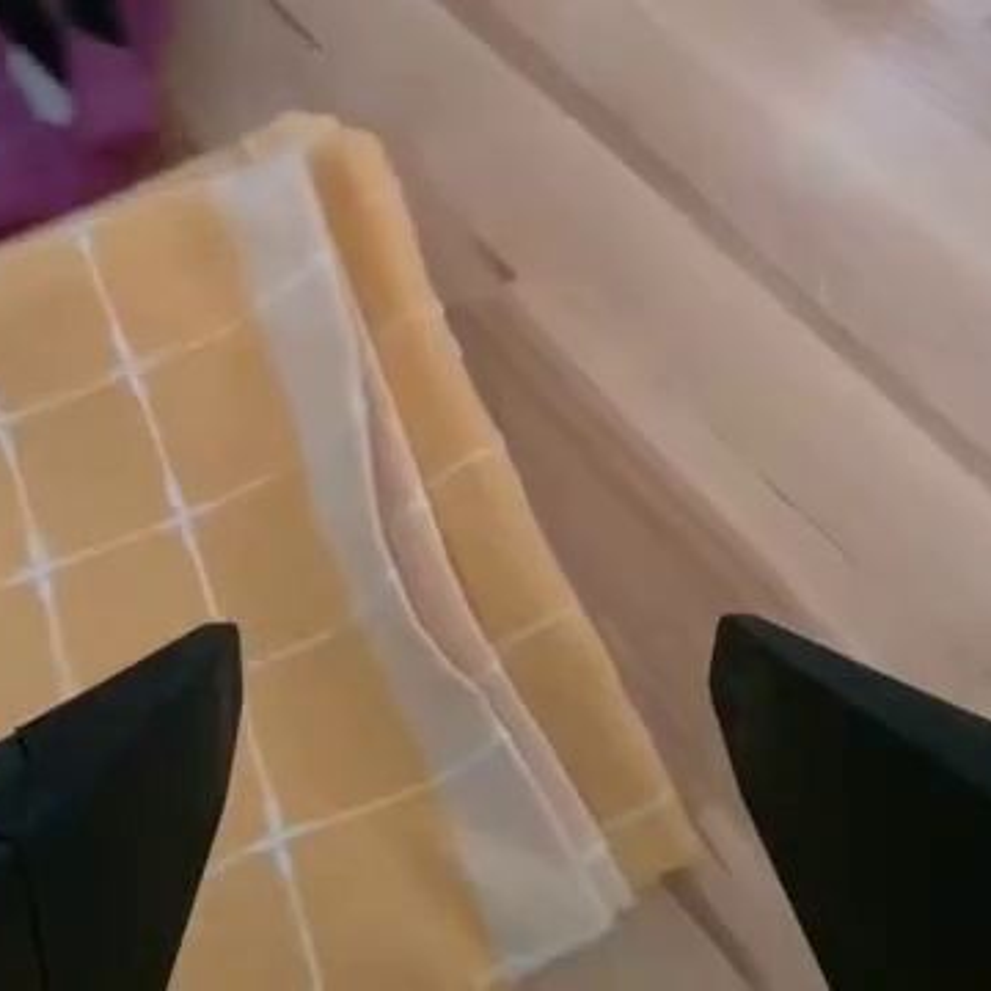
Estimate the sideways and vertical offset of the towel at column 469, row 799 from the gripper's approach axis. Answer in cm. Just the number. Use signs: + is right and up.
[0.1, -5.7]
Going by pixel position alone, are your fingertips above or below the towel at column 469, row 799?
above
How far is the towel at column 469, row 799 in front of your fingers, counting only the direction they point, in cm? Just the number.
4.6
